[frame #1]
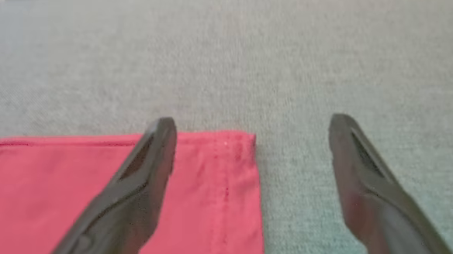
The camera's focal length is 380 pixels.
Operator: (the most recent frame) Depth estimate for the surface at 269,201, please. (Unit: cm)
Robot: 14.2 cm
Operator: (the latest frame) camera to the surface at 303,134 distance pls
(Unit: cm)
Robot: 16.2 cm
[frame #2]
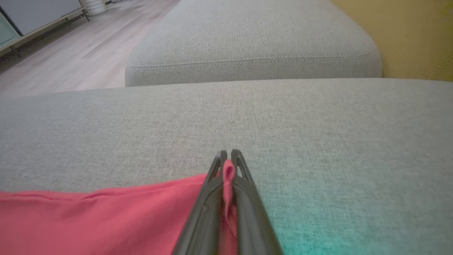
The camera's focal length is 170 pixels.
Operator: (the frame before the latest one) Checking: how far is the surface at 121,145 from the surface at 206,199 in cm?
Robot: 4.6 cm
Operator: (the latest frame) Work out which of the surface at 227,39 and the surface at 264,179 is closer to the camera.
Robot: The surface at 264,179
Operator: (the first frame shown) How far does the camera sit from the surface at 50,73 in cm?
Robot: 20.5 cm
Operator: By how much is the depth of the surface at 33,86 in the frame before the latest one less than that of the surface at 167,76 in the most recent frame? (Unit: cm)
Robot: 14.7 cm
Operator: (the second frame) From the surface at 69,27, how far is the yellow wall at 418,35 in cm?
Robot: 319.9 cm
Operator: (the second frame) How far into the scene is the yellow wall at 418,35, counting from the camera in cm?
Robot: 27.5 cm
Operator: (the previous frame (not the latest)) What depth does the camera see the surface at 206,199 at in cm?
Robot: 14.2 cm
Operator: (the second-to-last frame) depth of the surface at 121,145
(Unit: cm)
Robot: 16.3 cm
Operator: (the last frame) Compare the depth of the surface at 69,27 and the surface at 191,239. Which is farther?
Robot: The surface at 69,27
